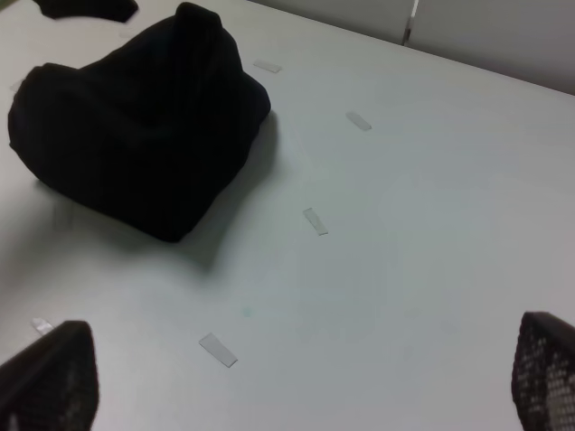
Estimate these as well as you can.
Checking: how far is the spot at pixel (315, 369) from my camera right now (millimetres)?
Roughly 386 mm from the viewpoint.
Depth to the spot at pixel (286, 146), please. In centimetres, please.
It's roughly 53.0 cm from the lens.
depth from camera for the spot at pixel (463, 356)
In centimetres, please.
The depth is 40.2 cm.
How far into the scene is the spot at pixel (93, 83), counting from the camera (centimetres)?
I'd say 39.1 cm.
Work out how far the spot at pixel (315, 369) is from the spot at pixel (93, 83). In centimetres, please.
Approximately 25.4 cm.
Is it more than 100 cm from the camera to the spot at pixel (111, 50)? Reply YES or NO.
NO
